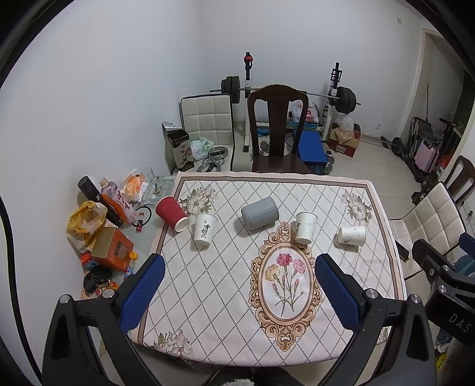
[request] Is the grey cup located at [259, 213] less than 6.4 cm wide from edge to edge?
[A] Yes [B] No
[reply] B
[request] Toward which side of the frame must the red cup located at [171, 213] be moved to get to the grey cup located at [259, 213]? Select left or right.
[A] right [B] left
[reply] A
